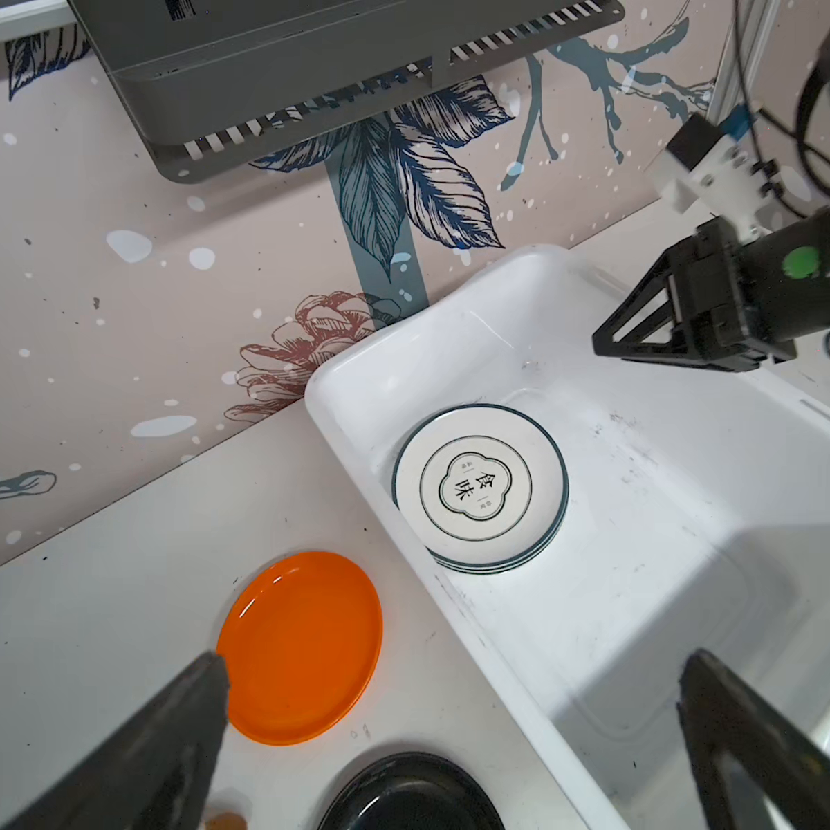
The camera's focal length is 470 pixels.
1. Tell me, which is farther from the gripper's fingertips: the top white plate located at <479, 488> or the black plate located at <410, 793>?
the top white plate
2. quick one: does the orange plate located at <299, 638> move right or left to get to the top white plate located at <479, 488>?
right
3. To get the orange plate located at <299, 638> onto the black plate located at <410, 793>, is the required image direction down or up?
down
